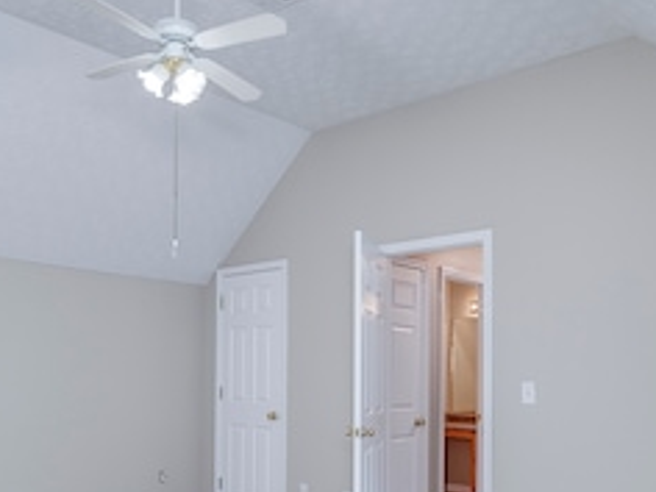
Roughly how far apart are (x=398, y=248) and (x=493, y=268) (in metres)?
0.76

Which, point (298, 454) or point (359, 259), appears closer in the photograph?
point (359, 259)

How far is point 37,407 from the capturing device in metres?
5.11

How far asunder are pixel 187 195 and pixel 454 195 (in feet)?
6.83

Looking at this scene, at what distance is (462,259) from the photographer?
6.15 metres

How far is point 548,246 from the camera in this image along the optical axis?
408 centimetres

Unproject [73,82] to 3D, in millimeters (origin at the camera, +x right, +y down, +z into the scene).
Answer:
(-1530, -932, 4366)

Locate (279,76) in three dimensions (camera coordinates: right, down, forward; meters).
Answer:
(-0.31, -0.99, 4.52)

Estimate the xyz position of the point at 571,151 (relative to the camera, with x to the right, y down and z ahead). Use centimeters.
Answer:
(137, -49, 408)

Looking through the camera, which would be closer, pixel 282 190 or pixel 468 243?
pixel 468 243

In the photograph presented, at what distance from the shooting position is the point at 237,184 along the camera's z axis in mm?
5609

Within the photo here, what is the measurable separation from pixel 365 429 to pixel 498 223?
149 centimetres

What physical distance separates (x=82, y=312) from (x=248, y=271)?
1.39 metres

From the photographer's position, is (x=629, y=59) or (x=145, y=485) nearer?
(x=629, y=59)

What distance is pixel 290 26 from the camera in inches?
151

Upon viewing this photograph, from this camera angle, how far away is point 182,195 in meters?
5.43

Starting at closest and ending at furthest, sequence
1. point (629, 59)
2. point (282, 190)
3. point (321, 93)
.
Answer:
point (629, 59)
point (321, 93)
point (282, 190)

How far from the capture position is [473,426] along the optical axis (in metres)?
6.99

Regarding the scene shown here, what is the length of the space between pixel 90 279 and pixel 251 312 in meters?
1.33

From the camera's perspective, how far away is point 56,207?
5019 mm

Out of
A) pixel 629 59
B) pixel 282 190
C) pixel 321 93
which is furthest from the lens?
pixel 282 190

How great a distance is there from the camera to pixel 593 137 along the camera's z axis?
400cm

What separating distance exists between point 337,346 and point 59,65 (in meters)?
2.58
